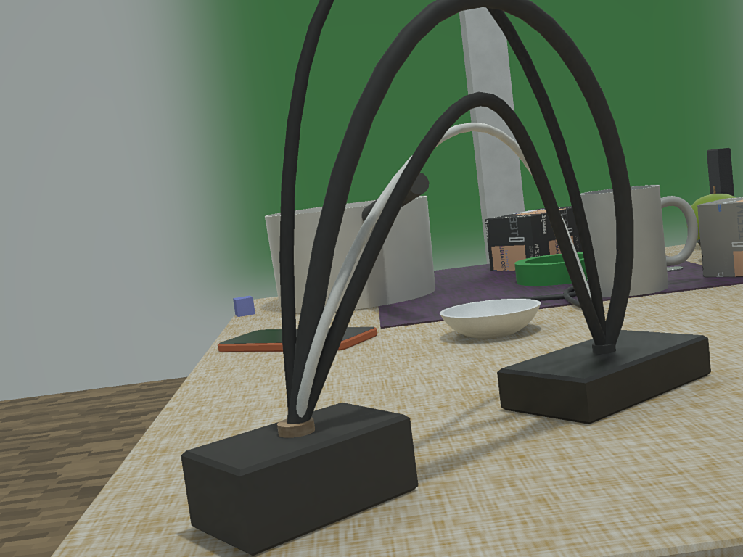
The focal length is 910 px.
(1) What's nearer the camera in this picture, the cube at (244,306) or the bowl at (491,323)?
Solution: That's the bowl.
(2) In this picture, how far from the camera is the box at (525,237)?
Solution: It's roughly 46.8 inches from the lens.
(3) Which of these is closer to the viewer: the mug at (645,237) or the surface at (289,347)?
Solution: It's the surface at (289,347).
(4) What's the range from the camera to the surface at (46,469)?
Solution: About 156.5 inches from the camera.
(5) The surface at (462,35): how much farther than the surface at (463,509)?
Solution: 84.7 inches.
